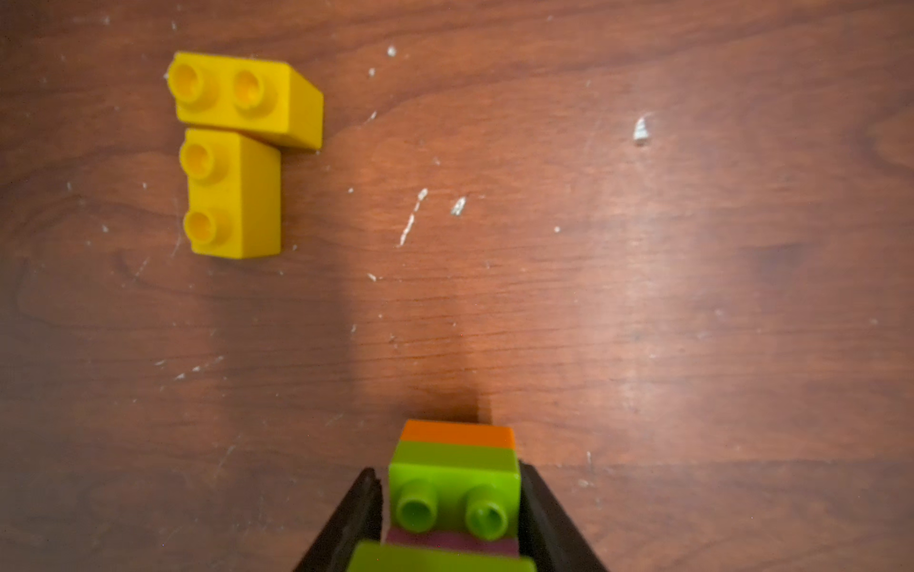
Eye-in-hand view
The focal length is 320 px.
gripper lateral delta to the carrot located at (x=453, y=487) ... right by 0.1 cm
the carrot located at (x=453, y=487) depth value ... 7.9 cm
